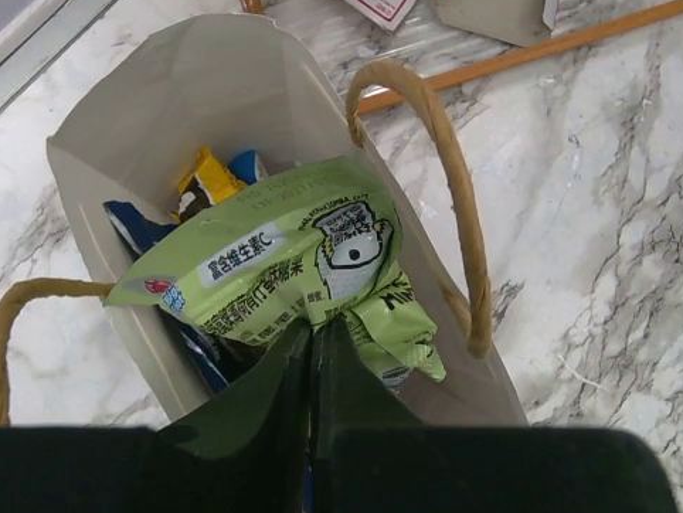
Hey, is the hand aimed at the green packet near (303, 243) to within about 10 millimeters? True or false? False
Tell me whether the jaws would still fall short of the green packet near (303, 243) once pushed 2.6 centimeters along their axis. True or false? False
